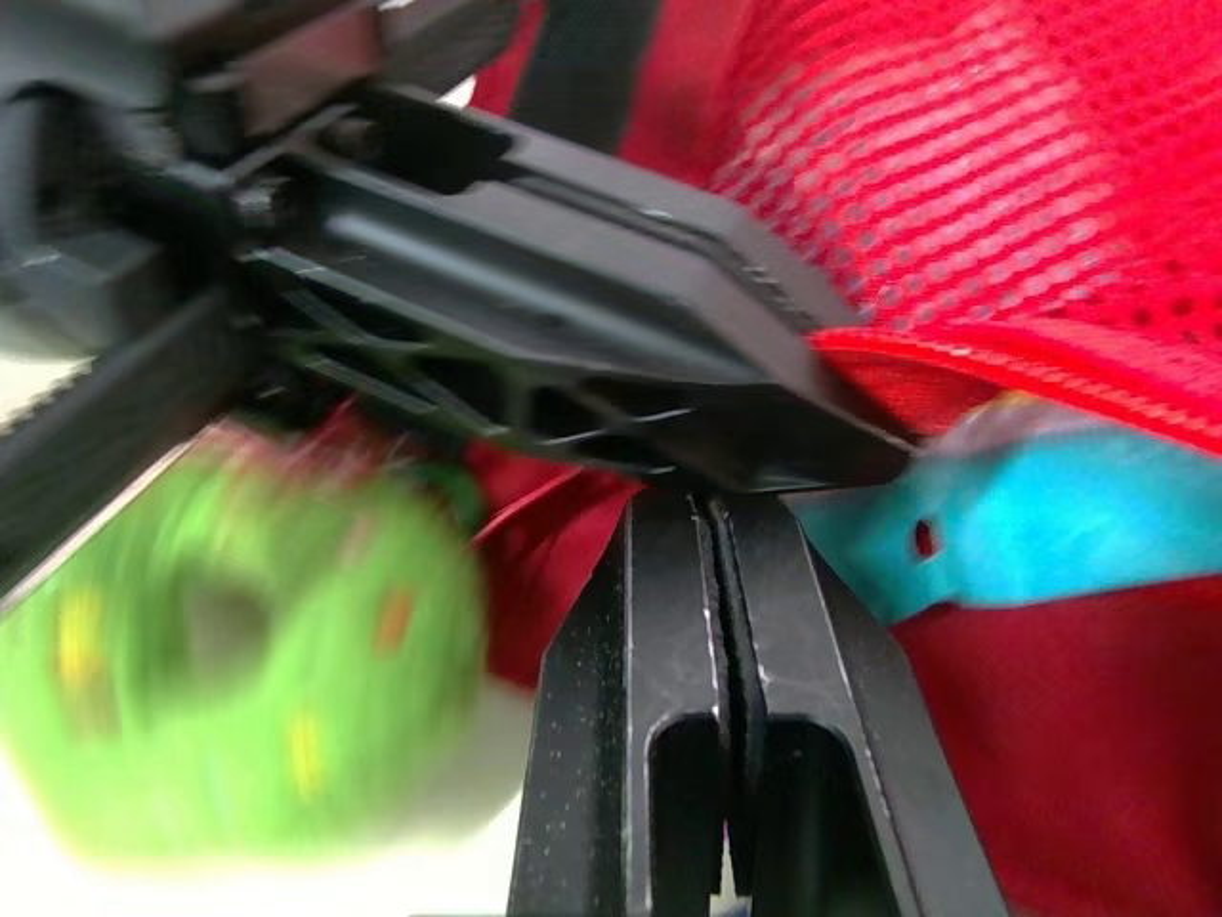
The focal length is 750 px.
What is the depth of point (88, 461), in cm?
6.9
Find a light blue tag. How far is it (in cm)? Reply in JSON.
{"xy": [1070, 537], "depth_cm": 7.5}
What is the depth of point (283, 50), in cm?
6.8
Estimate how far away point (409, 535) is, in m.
0.10
